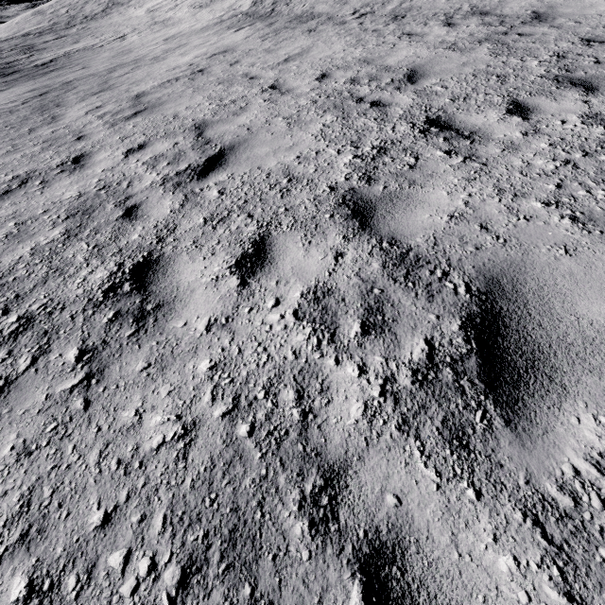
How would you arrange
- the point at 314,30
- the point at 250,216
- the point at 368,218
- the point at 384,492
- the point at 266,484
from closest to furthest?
1. the point at 384,492
2. the point at 266,484
3. the point at 368,218
4. the point at 250,216
5. the point at 314,30

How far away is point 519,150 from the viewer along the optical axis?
3293 mm

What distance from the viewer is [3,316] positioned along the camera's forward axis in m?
2.60

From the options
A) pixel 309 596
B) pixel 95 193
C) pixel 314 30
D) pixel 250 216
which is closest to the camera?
pixel 309 596

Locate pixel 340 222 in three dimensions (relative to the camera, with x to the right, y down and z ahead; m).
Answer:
(0.37, -0.76, 2.89)

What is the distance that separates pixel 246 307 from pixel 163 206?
2164 mm

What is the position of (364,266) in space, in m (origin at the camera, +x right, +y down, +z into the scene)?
(0.50, -0.29, 2.44)

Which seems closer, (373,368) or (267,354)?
(373,368)

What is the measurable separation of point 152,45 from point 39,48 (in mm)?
13947

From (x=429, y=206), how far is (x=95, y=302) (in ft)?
10.2

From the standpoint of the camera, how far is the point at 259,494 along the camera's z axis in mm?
1468

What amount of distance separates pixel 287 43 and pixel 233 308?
1067 cm

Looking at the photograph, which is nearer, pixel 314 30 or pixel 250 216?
pixel 250 216

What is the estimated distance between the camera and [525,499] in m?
1.31

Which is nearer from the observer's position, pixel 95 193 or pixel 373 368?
pixel 373 368

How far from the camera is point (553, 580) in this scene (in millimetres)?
1142

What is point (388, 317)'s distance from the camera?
6.79 ft

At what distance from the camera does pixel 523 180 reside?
9.57ft

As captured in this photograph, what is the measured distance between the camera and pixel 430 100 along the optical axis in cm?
465

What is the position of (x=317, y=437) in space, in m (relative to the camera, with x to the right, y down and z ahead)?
(0.08, 0.72, 1.62)

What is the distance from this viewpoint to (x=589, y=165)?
2.92 metres

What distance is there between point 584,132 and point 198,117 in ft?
19.6

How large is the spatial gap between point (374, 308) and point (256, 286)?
3.15 ft
